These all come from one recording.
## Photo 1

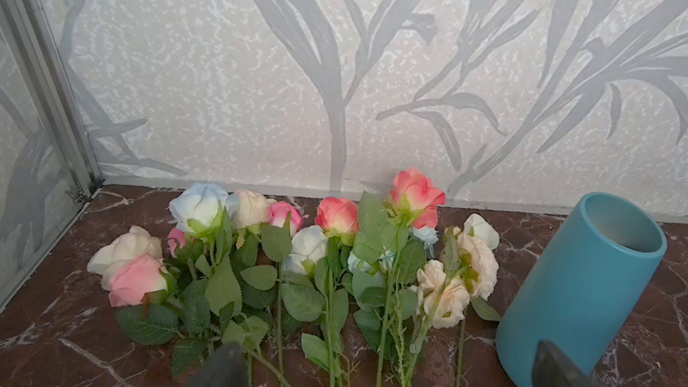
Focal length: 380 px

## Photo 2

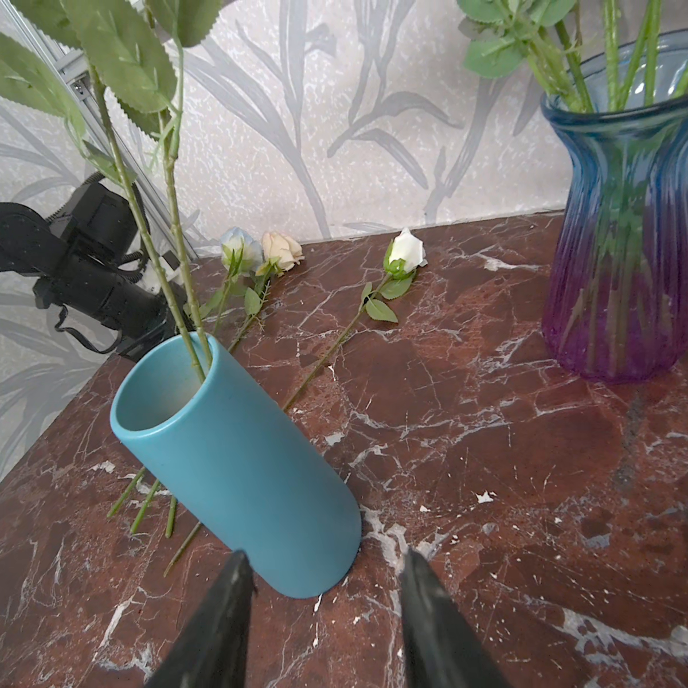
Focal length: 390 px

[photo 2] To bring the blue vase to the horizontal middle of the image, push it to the right.
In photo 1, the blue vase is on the right.
